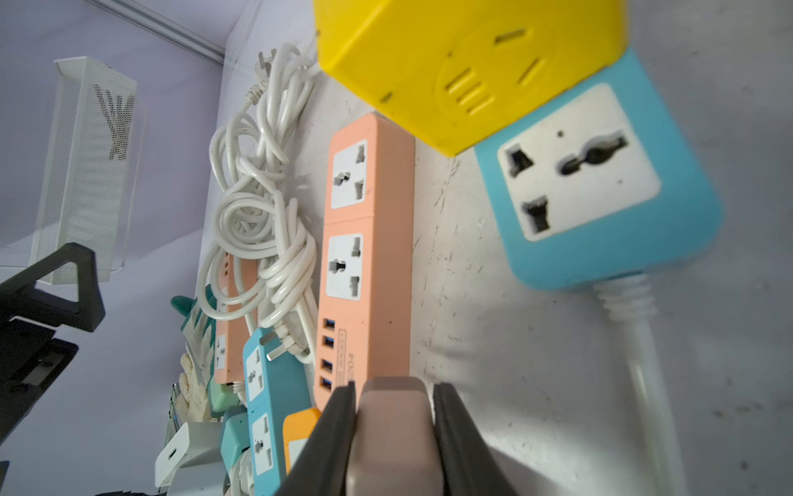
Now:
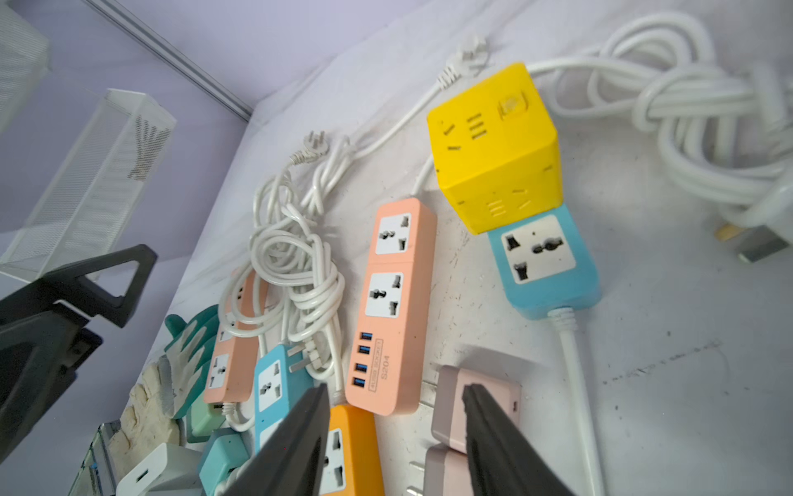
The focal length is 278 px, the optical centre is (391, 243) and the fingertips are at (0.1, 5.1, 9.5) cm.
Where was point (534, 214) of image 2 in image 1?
[561, 91]
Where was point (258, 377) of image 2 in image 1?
[246, 363]
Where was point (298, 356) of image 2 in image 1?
[276, 342]
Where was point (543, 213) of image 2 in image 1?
[582, 83]
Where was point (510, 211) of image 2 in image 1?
[503, 96]
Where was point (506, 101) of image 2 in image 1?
out of view
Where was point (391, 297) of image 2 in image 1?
[351, 271]
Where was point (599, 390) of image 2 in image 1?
[703, 424]
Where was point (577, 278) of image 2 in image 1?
[662, 216]
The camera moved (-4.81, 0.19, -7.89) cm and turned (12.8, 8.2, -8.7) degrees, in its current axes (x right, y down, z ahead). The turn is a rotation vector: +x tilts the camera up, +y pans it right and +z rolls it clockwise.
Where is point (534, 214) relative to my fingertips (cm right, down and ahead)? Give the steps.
In image 1: (561, 91)
Lens distortion: small, but non-square pixels can throw off triangulation
Depth by eye ≈ 17.4 cm
Right of the camera = (x - centre x) × depth / focal length = (534 - 391) × 17.4 / 278 = 9.0 cm
Down from the camera = (y - centre y) × depth / focal length = (214 - 243) × 17.4 / 278 = -1.8 cm
Offset = (right, down, depth) - fingertips = (9.0, -1.8, 17.4) - (0.1, 5.1, 9.5) = (8.9, -6.9, 7.9) cm
Between the fingers? no
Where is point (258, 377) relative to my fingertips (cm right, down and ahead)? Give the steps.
In image 1: (246, 363)
Lens distortion: small
Corrected for the turn = (246, 363) rotated by (-12.8, -8.2, 8.7) degrees = (139, 430)
Shift in x = 139 - 258 = -119 px
Pixels from centre = 139 - 391 = -252 px
Depth = (focal length × move right - pixels from centre × move ahead) / shift = (278 × (-4.81) - (-252) × (-7.89)) / (-119) = (-1337.18 - 1988.28) / (-119) = -3325.46 / (-119) = 27.9 cm
Right of the camera ≈ -13.5 cm
Down from the camera ≈ 12.7 cm
Offset = (right, down, depth) - fingertips = (-13.5, 12.7, 27.9) - (0.1, 5.1, 9.5) = (-13.6, 7.6, 18.4) cm
Between the fingers? no
